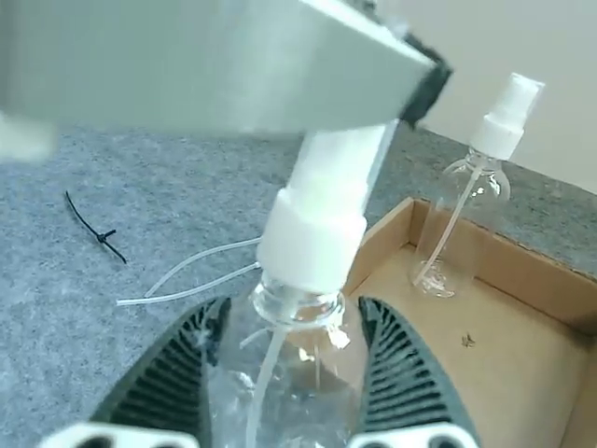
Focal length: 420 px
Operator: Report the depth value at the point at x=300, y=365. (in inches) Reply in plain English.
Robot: Estimated at 4.0 inches.
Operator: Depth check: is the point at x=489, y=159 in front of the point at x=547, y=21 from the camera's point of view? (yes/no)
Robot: yes
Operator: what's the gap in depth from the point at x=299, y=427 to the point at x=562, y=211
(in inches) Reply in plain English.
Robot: Depth difference is 11.0 inches.
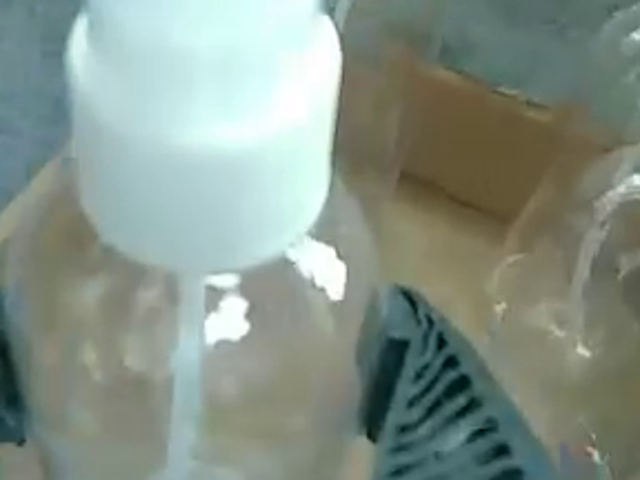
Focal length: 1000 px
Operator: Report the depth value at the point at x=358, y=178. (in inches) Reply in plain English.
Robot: Estimated at 10.2 inches.
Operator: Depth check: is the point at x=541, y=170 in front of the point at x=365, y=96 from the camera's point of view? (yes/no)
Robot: no
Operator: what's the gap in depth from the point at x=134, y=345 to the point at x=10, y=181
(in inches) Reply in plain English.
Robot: Depth difference is 6.8 inches.
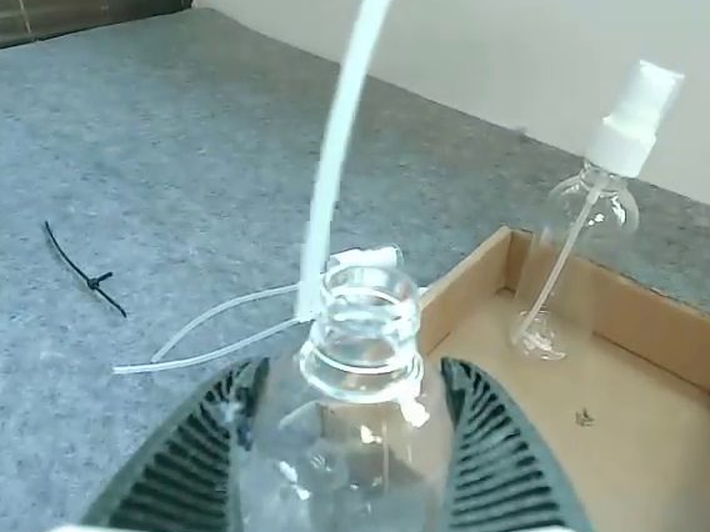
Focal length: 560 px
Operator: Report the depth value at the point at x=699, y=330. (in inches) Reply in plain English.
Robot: Estimated at 10.4 inches.
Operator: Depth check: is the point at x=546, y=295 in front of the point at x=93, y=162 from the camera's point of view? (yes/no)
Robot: yes
